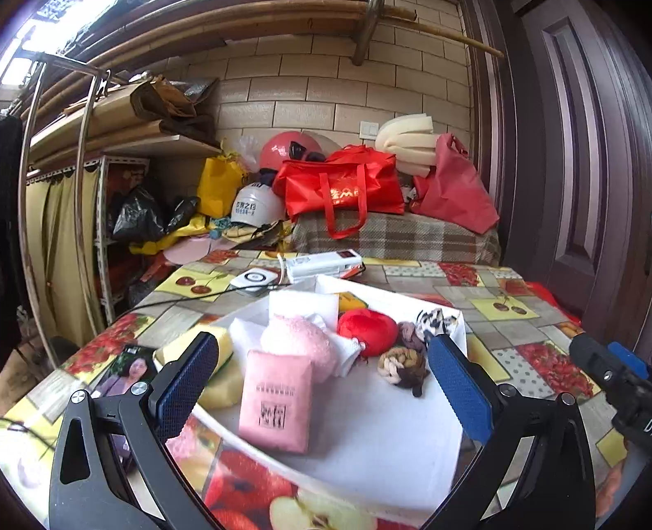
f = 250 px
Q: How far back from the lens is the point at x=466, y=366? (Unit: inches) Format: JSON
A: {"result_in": 3.1}
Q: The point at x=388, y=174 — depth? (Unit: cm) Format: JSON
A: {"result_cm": 77.1}
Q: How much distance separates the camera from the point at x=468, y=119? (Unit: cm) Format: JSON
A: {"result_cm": 97.9}
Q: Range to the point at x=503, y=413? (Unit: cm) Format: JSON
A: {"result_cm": 5.2}
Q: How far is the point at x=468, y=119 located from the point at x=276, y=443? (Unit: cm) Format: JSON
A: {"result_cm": 141.6}
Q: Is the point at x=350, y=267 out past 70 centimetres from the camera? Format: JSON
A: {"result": false}
